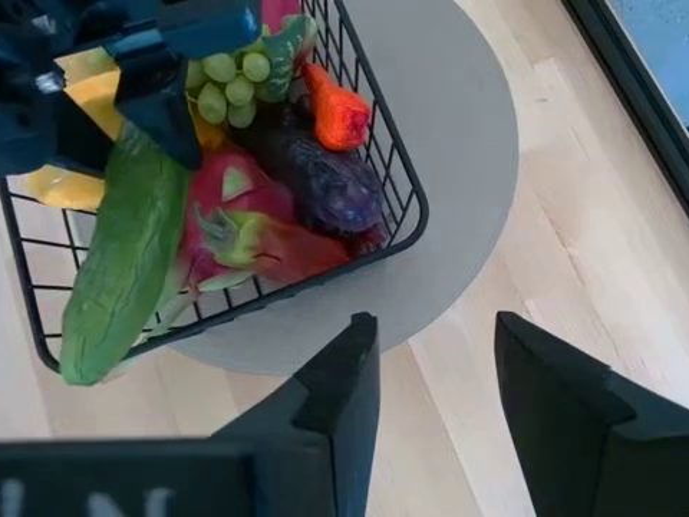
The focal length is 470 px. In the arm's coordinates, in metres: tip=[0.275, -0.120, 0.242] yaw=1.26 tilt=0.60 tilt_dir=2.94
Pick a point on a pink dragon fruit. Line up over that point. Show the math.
Pink dragon fruit: at (260, 191)
Going straight down, the gripper lands at: (426, 357)
Offset right in the picture ≈ -0.096 m
Offset up in the picture ≈ 0.091 m
Picture right, in the arm's axes = (cos(yaw), sin(yaw)) = (cos(1.26), sin(1.26)) = (0.306, 0.952)
Picture up, in the arm's axes = (-sin(yaw), cos(yaw)) = (-0.952, 0.306)
Move = offset right × picture right + offset up × picture up = -0.096 × (0.306, 0.952) + 0.091 × (-0.952, 0.306) = (-0.116, -0.064) m
Target = tip + move = (0.275, -0.120) + (-0.116, -0.064) = (0.159, -0.184) m
Distance to move = √((-0.116)² + (-0.064)²) = 0.132 m
Lined up to begin with (within 0.02 m)? 0.132 ≥ 0.02, so no
